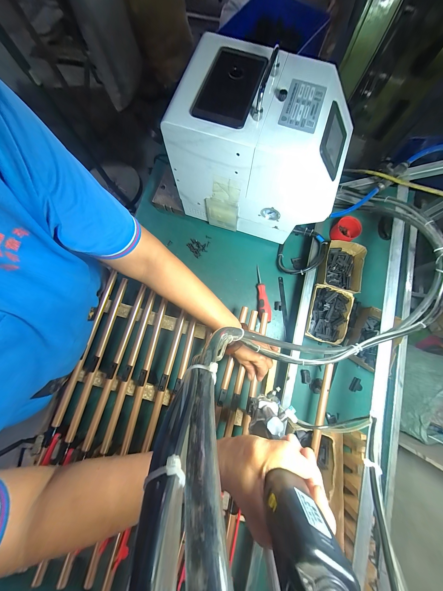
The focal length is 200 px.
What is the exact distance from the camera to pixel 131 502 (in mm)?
218

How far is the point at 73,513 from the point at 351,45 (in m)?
1.013

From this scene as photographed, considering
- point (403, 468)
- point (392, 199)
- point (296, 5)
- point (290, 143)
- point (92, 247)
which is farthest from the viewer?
point (296, 5)

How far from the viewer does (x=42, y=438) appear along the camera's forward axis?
44.2cm

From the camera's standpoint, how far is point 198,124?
1.097 feet

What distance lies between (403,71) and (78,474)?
115.3 cm

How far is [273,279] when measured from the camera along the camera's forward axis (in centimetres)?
58.1

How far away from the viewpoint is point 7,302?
213mm

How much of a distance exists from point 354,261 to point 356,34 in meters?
0.526

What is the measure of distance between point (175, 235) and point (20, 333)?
17.86 inches

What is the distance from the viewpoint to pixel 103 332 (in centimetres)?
50.2

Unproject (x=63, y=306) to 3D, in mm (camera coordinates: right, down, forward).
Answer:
(-226, 16, 293)

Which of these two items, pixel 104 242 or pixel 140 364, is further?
pixel 140 364

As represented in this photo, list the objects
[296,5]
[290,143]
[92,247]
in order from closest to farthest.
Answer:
[92,247], [290,143], [296,5]

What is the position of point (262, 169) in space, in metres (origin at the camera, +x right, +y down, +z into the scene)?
(0.073, -0.225, 0.364)

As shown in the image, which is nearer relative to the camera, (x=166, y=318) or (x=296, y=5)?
(x=166, y=318)

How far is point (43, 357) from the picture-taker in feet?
0.947

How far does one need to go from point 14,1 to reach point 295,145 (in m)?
1.942

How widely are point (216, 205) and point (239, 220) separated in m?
0.074

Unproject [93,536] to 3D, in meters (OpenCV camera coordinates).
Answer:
(-0.136, 0.255, 0.216)

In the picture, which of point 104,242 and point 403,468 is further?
point 403,468

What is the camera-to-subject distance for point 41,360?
0.287 metres

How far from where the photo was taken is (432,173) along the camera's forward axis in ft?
1.457
